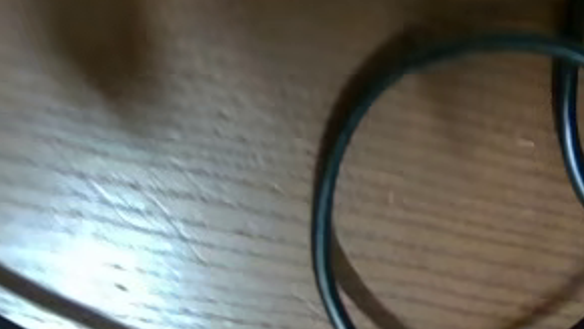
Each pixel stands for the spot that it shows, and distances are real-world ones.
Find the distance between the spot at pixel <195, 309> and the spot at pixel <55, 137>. It's about 5.0 centimeters.
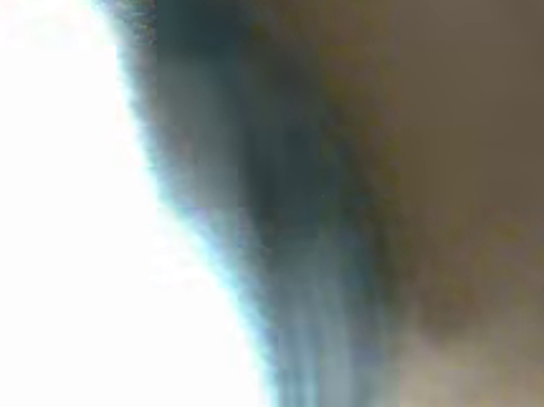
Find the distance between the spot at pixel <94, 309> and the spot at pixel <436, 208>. It's about 4.3 centimeters.
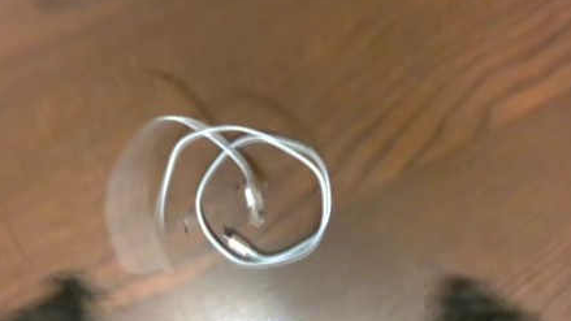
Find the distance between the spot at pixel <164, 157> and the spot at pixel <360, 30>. It's about 19.3 centimeters.
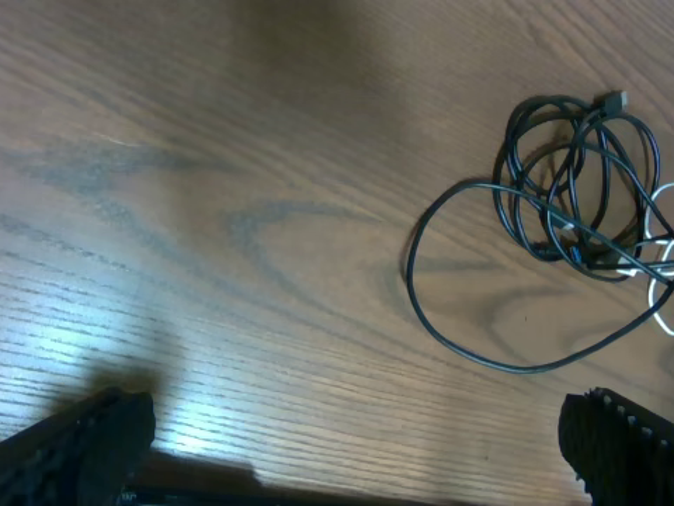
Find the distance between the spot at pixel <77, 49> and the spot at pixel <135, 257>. It's about 11.9 centimeters.
